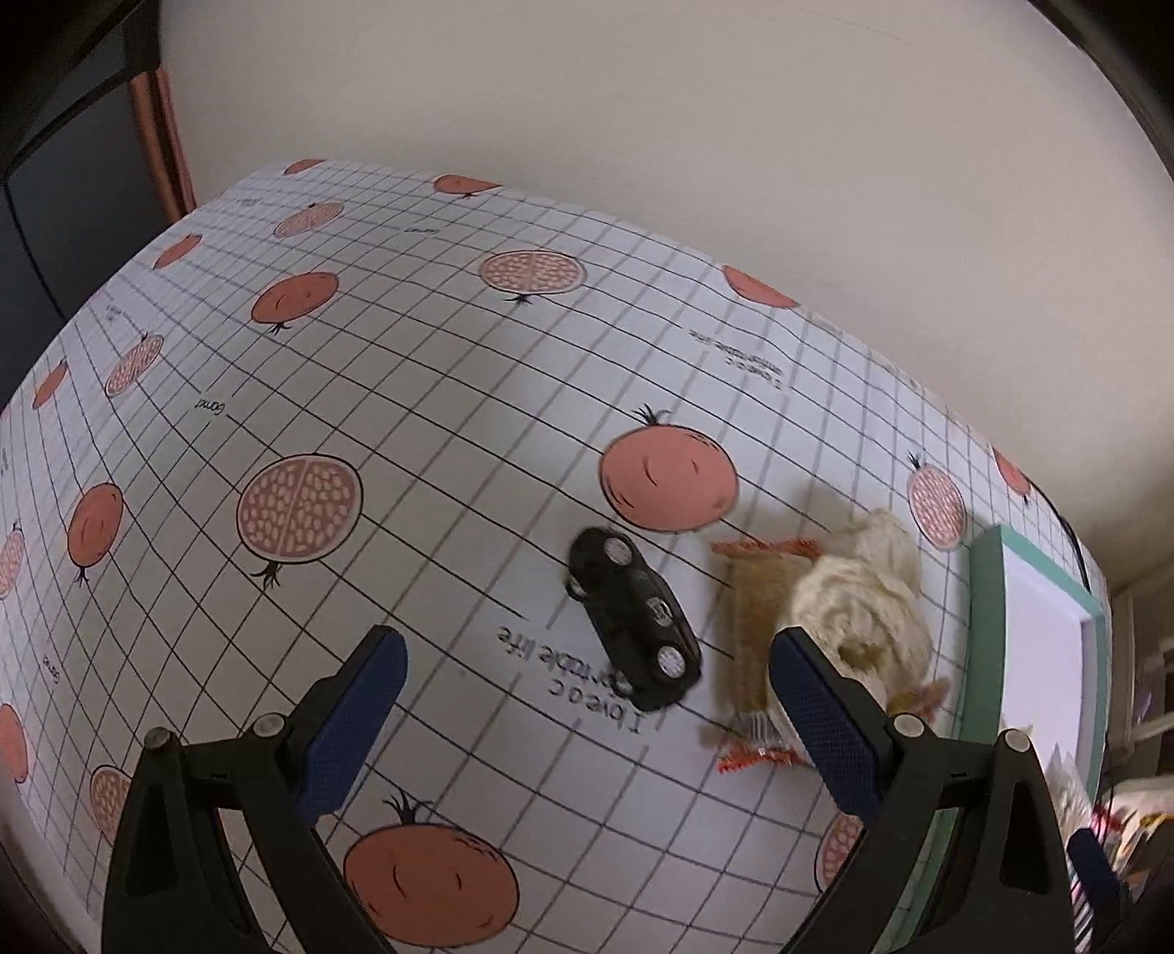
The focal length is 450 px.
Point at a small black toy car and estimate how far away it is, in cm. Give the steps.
Position in the image: (633, 610)
Edge pixels: (590, 527), (673, 704)
Apparent span = sqrt((673 - 590)**2 + (704 - 527)**2) = 195 px
Actual span ~ 7.2 cm
Distance = focal length * actual span / apparent span = 450 * 7.2 / 195 = 16.6 cm
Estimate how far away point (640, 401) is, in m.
0.237
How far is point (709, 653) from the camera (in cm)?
18.0
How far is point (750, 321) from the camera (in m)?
0.287
